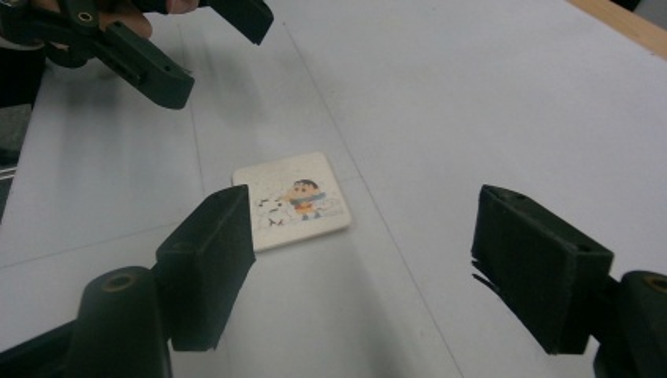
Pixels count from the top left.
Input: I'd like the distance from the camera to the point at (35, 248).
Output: about 17.4 centimeters
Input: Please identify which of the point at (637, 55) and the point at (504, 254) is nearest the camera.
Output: the point at (504, 254)
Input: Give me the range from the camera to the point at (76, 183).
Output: about 19.9 centimeters
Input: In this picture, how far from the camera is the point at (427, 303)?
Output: about 16.2 centimeters
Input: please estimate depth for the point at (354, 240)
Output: about 18.2 centimeters
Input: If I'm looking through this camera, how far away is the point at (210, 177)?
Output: about 20.5 centimeters
